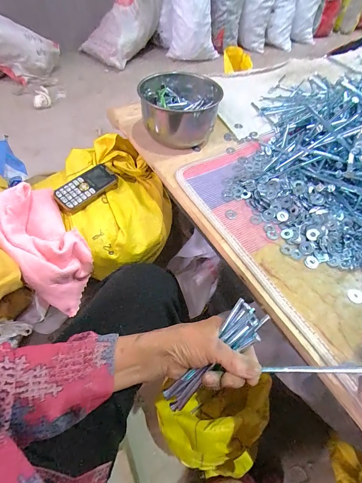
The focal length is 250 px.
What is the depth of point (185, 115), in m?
0.50
